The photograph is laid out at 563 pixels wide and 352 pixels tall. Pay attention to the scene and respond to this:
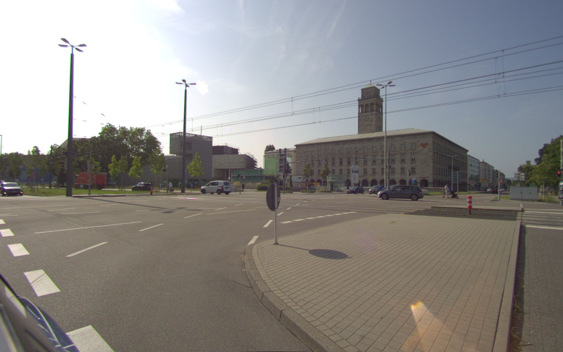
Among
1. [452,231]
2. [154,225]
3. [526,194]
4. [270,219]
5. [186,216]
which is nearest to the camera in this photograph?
[452,231]

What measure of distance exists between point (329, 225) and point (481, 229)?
4175mm

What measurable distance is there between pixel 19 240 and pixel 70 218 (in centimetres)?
449

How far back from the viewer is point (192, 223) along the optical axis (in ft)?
34.5

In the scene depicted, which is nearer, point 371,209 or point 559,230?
point 559,230

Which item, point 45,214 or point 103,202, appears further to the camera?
point 103,202

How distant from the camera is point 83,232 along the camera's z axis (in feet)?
28.2

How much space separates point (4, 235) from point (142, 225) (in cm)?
352

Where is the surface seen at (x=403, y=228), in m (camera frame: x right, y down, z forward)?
(3.58, 1.49, 8.32)

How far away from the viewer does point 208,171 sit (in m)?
75.6

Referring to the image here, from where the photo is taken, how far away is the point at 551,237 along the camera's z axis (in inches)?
291

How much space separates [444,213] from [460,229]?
7091mm

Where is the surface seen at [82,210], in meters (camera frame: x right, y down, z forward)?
(-9.82, 1.72, 14.78)

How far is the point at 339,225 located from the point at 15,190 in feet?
120

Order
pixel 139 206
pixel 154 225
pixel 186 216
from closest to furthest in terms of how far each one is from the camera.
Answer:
pixel 154 225 < pixel 186 216 < pixel 139 206

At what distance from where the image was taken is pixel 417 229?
26.4 feet

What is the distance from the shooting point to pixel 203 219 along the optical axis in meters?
11.4

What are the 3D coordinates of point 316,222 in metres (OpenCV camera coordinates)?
(1.43, 1.65, 10.57)

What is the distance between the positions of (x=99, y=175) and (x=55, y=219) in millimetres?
53821

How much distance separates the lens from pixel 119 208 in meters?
15.6

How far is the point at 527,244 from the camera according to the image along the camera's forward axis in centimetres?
642

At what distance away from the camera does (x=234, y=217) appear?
12.3 m

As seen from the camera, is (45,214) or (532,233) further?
(45,214)
